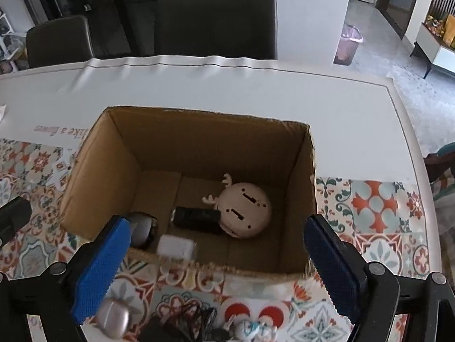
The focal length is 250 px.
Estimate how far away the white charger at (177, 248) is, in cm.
29.9
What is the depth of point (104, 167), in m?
0.275
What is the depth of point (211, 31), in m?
0.655
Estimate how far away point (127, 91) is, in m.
0.512
